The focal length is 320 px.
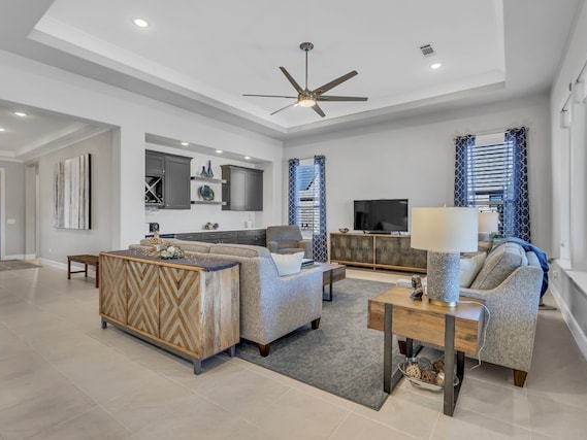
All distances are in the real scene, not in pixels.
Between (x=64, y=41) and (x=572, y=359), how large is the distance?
613 centimetres

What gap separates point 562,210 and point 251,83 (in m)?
5.03

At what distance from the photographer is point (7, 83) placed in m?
3.81

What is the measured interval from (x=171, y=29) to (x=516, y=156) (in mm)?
5626

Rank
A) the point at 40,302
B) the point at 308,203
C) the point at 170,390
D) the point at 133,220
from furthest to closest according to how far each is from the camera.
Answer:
the point at 308,203 > the point at 133,220 > the point at 40,302 > the point at 170,390

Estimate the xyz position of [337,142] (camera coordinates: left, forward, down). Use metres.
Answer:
(-1.05, 7.58, -1.84)

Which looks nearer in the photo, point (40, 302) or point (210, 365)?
point (210, 365)

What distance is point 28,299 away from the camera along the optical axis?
4382 millimetres

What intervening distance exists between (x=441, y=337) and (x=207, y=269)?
165 cm

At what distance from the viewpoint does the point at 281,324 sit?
9.33 feet

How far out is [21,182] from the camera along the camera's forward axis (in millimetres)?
8677

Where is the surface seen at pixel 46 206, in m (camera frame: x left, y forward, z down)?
(5.87, 7.49, -0.32)

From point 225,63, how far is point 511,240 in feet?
14.6

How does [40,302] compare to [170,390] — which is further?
[40,302]

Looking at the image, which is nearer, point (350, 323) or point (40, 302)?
point (350, 323)

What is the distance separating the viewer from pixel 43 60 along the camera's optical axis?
399cm

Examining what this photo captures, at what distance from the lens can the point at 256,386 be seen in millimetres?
2234

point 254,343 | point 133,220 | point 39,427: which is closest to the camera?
point 39,427

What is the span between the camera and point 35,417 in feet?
6.15

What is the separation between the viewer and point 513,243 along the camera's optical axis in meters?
3.08

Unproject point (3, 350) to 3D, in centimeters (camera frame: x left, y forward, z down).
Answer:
(255, 276, 115)

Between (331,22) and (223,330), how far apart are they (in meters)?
3.59

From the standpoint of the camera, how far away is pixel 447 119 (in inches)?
243
